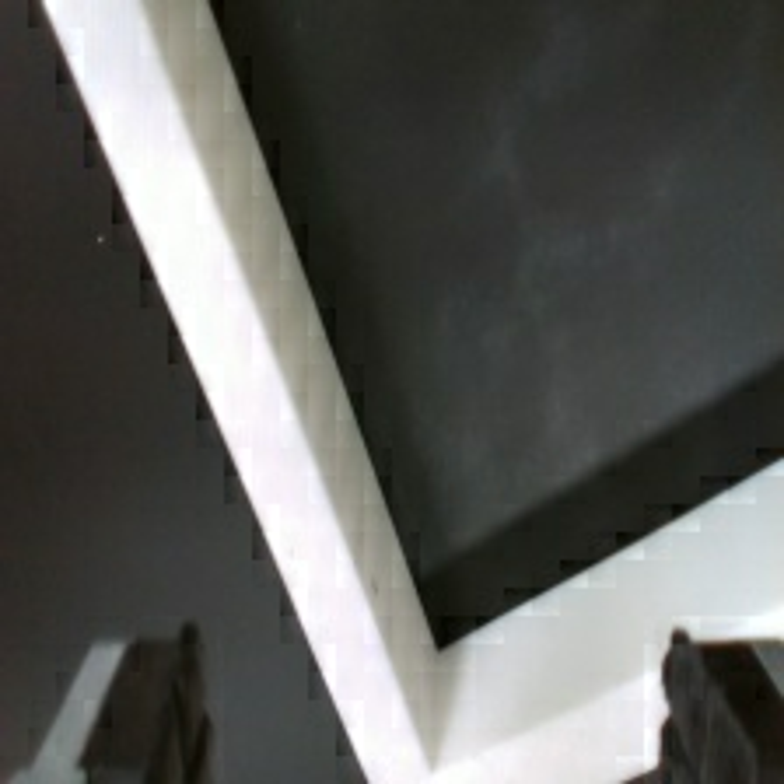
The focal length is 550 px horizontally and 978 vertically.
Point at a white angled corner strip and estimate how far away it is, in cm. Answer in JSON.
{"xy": [155, 82], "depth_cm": 12.7}
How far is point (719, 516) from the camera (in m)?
0.158
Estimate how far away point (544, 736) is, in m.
0.159
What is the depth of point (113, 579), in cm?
20.3
